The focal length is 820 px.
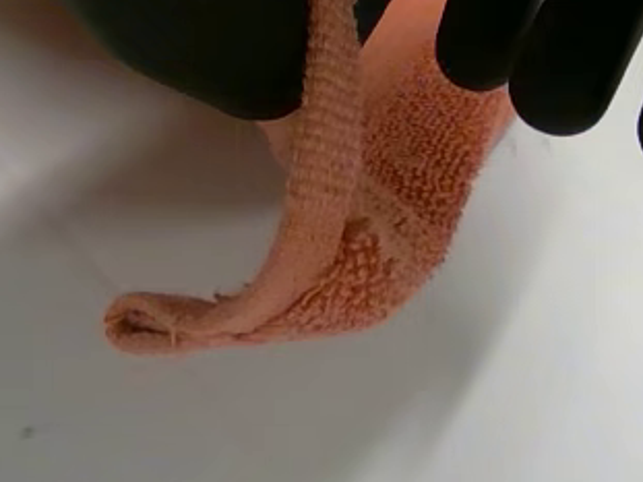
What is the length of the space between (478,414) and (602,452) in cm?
4.2

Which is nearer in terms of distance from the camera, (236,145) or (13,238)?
(13,238)

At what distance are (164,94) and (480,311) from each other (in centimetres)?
10.0

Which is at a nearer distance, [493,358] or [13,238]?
[13,238]

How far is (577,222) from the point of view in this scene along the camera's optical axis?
0.264 metres

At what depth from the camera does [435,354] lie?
0.674ft

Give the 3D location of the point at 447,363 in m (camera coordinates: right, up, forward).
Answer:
(0.032, -0.030, 0.206)

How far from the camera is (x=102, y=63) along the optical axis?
199 mm

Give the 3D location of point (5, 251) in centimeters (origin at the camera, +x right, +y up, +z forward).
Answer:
(-5.9, -0.1, 16.5)

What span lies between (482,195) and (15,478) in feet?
0.490

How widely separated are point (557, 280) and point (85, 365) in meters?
0.140

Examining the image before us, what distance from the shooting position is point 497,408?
8.14 inches

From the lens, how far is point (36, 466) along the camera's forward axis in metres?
0.150

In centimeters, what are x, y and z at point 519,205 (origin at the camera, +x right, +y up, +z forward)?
(6.3, 1.1, 25.2)

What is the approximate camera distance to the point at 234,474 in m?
0.166

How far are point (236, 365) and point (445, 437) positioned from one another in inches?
2.10

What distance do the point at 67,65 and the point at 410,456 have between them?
4.66 inches

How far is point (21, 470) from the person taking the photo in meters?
0.149

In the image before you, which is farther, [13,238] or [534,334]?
[534,334]

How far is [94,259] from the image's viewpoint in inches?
6.84

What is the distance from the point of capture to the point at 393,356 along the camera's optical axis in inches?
7.83
